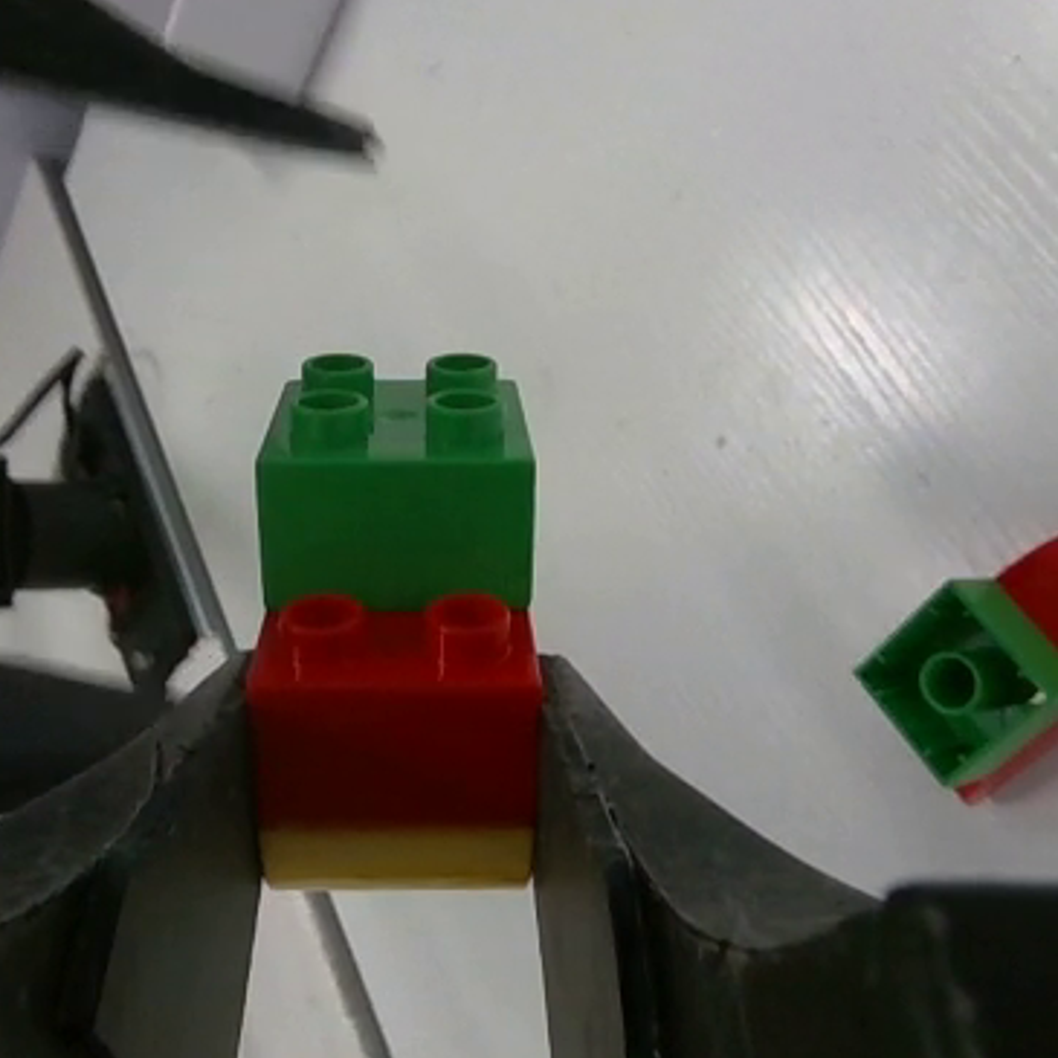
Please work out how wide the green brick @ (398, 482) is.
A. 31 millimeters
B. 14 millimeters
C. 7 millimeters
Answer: A. 31 millimeters
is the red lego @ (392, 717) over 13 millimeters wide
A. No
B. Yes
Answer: B. Yes
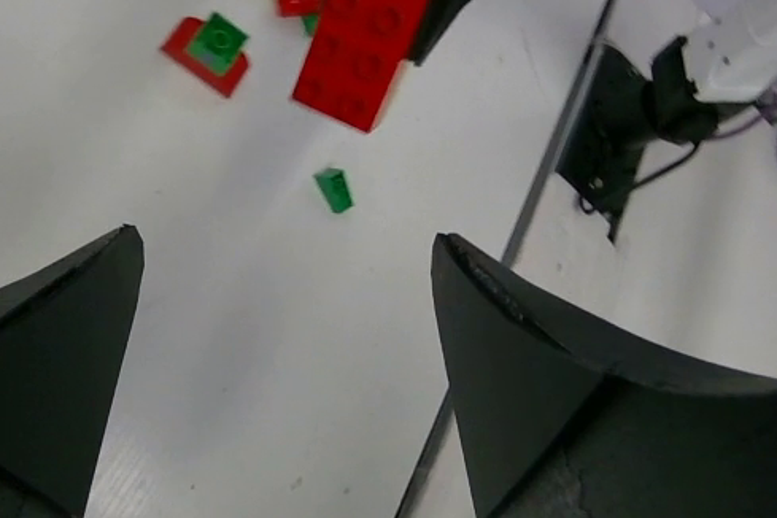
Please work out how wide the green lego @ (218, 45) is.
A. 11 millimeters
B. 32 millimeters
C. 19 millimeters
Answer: B. 32 millimeters
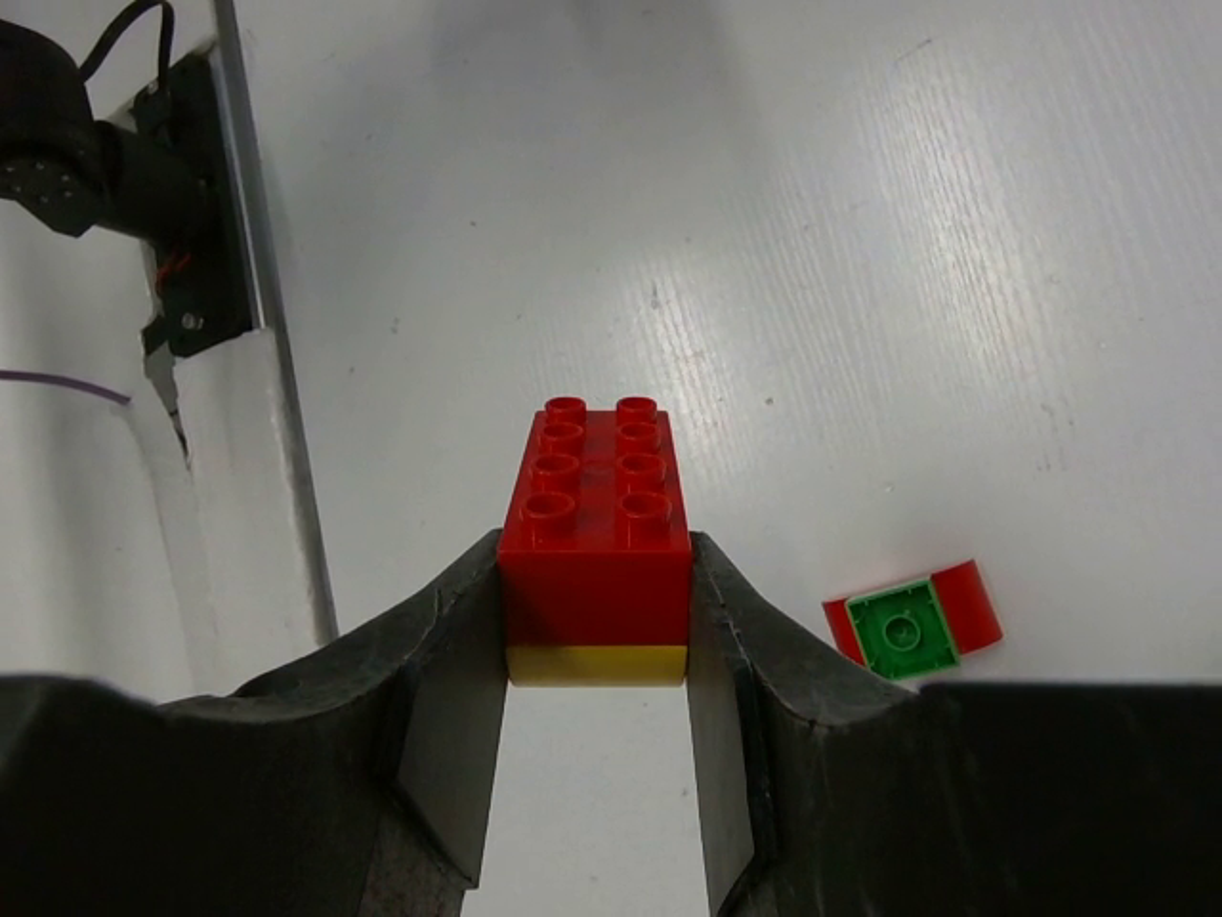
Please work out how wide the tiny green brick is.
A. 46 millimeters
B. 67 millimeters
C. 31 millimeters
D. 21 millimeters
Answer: C. 31 millimeters
